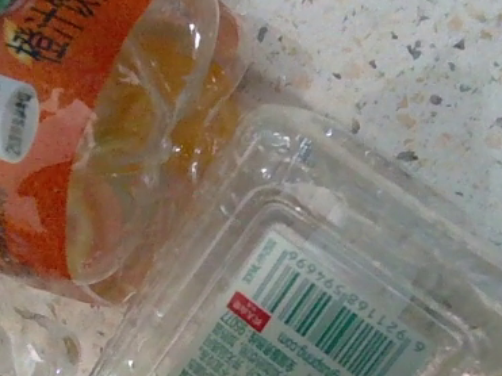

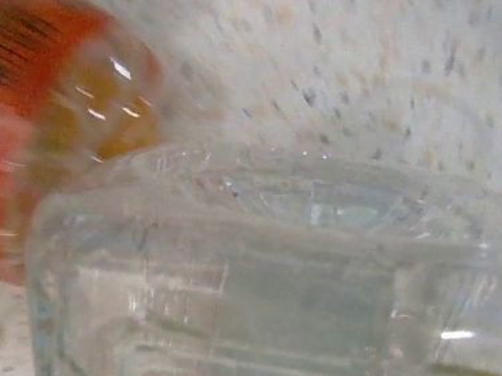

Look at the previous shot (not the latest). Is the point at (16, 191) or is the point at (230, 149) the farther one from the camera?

the point at (230, 149)

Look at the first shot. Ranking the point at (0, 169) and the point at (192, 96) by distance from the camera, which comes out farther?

the point at (192, 96)

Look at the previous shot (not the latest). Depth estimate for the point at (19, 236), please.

around 0.075 m

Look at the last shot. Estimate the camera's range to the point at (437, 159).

around 0.138 m

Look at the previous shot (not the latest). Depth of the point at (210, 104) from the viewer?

around 0.105 m

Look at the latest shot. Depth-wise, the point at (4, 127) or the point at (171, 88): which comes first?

the point at (4, 127)

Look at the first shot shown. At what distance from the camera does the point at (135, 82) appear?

around 0.074 m

